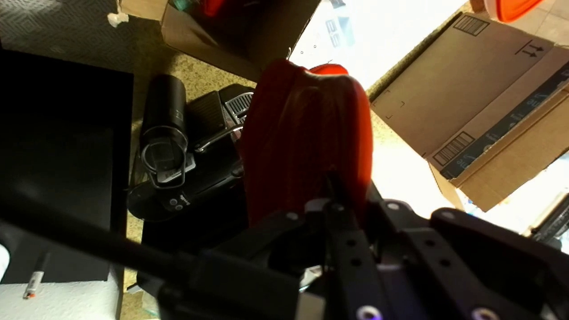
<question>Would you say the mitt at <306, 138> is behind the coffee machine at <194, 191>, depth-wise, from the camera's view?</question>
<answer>no</answer>
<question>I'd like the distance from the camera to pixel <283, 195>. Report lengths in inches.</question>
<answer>7.5 in</answer>
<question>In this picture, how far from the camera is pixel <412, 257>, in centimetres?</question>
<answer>9.5 cm</answer>
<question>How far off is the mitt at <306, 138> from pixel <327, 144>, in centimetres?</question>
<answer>2.0 cm</answer>
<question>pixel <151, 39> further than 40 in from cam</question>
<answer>no</answer>
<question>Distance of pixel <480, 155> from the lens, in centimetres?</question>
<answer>60.1 cm</answer>
